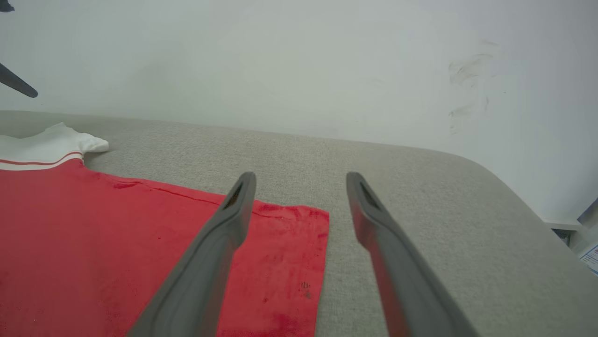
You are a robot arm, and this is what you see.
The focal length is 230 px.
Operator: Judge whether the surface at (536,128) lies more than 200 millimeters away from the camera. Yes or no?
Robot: Yes
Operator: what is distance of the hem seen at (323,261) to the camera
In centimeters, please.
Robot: 18.9 centimeters
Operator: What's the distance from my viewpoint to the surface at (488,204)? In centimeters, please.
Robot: 27.9 centimeters
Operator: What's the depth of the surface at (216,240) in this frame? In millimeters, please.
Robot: 75 millimeters
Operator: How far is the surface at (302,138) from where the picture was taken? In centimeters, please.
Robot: 39.0 centimeters
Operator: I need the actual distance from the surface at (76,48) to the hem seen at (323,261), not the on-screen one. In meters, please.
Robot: 0.743 meters
